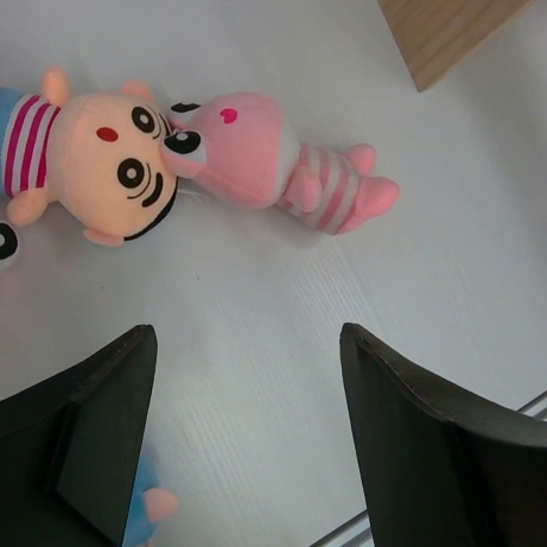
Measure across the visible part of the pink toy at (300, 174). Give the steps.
Physical size ≈ 20.1 cm
Opposite edges: (171, 112), (382, 213)
Size in pixels = √((382 − 171)² + (213 − 112)²) = 234 px
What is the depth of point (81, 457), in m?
0.086
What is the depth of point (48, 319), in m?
0.405
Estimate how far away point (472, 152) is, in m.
0.511
